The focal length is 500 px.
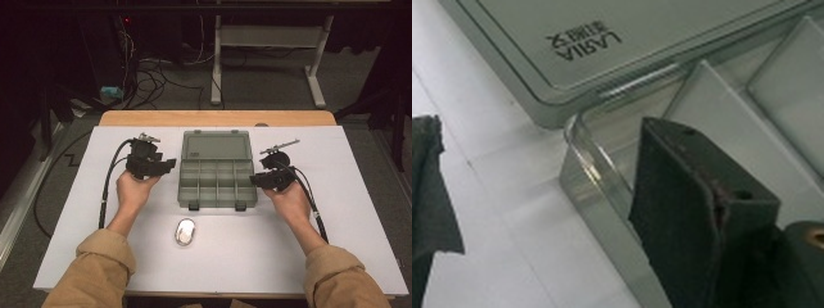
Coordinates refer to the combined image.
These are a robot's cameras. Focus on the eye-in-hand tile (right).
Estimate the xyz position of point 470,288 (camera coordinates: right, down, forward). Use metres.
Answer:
(-0.047, 0.043, 0.152)

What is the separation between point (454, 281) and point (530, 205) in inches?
1.49

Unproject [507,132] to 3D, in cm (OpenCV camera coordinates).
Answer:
(-4.2, -0.8, 18.5)

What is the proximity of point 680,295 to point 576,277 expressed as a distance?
7.5cm

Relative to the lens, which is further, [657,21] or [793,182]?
[657,21]

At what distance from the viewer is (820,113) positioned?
204 mm

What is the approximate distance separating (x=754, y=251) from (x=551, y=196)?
0.101 metres

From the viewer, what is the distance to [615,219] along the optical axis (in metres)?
0.158

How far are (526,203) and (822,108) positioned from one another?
113 mm

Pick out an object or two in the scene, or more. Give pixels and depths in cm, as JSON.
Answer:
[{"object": "organizer box", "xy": [817, 88], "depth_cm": 20.0}]

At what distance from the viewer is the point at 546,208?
0.573 ft

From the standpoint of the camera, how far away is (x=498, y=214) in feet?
0.551

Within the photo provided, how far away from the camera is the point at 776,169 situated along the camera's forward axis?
0.535 feet

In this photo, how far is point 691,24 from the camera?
0.773ft

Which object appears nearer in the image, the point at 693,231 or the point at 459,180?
the point at 693,231

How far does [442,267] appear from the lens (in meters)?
0.153

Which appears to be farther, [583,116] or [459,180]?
[459,180]

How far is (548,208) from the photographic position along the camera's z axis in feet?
0.574
